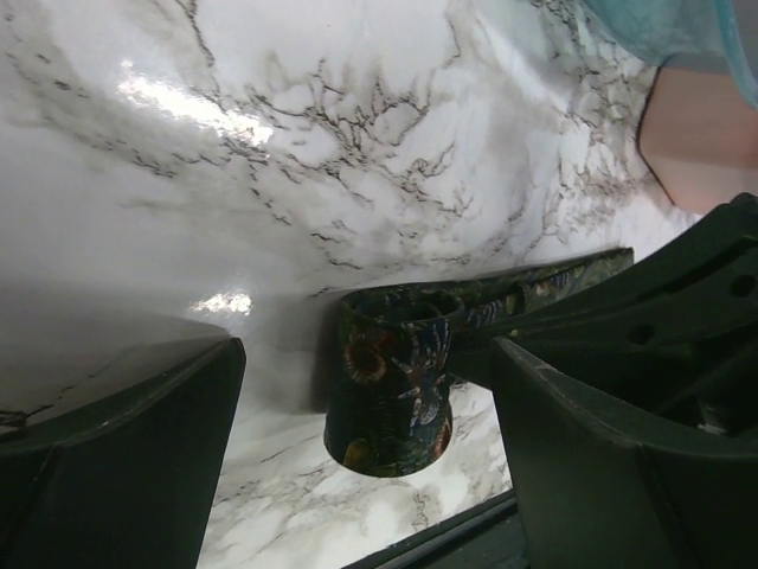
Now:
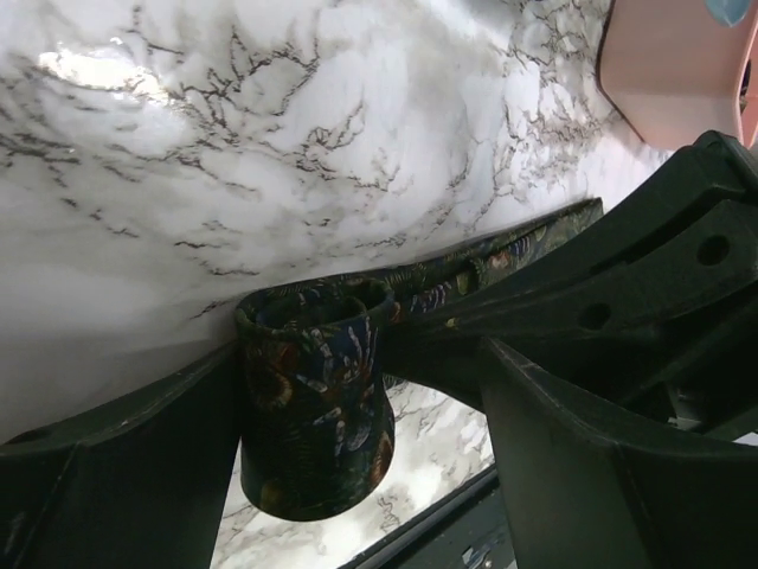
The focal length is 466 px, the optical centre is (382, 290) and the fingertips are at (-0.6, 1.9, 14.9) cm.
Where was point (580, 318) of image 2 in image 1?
[628, 335]
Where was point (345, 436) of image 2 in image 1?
[419, 411]
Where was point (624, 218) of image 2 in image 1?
[668, 258]
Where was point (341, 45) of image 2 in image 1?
[446, 97]
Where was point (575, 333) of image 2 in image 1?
[623, 347]
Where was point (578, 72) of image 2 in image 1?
[621, 136]
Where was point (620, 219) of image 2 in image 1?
[664, 259]
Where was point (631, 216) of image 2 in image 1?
[674, 256]
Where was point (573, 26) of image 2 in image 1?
[621, 97]
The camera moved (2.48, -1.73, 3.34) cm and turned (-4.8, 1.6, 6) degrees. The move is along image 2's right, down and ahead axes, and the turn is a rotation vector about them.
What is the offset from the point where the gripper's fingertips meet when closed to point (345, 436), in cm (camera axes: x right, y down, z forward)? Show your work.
Match in image 1: (419, 411)
Lens distortion: small
Without the rotation = (419, 411) rotated by (4.8, -1.6, -6) degrees = (416, 366)
Disparity in x = 416 - 345 = 71 px
Pixels from centre = 416 - 382 = 34 px
Depth = (focal length × move right - pixels from centre × move ahead) / disparity = (466 × 2.48 - 34 × 3.34) / 71 = (1155.68 - 113.56) / 71 = 1042.12 / 71 = 14.7 cm
Right of the camera = (x - centre x) × depth / focal length = (345 - 382) × 14.7 / 466 = -1.2 cm
Down from the camera = (y - centre y) × depth / focal length = (436 - 290) × 14.7 / 466 = 4.6 cm
From the fingertips = (right, down, depth) - fingertips = (-1.2, 4.6, 14.7) - (-0.6, 1.9, 14.9) = (-0.6, 2.7, -0.2) cm
Between the fingers? maybe
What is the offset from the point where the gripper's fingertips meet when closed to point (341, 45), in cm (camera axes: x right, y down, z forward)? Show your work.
Match in image 1: (446, 97)
Lens distortion: small
Without the rotation = (446, 97) rotated by (4.8, -1.6, -6) degrees = (412, 45)
Disparity in x = 412 - 341 = 71 px
Pixels from centre = 412 - 382 = 30 px
Depth = (focal length × move right - pixels from centre × move ahead) / disparity = (466 × 2.48 - 30 × 3.34) / 71 = (1155.68 - 100.2) / 71 = 1055.48 / 71 = 14.9 cm
Right of the camera = (x - centre x) × depth / focal length = (341 - 382) × 14.9 / 466 = -1.3 cm
Down from the camera = (y - centre y) × depth / focal length = (45 - 290) × 14.9 / 466 = -7.8 cm
From the fingertips = (right, down, depth) - fingertips = (-1.3, -7.8, 14.9) - (-0.6, 1.9, 14.9) = (-0.7, -9.7, 0.0) cm
Between the fingers? no
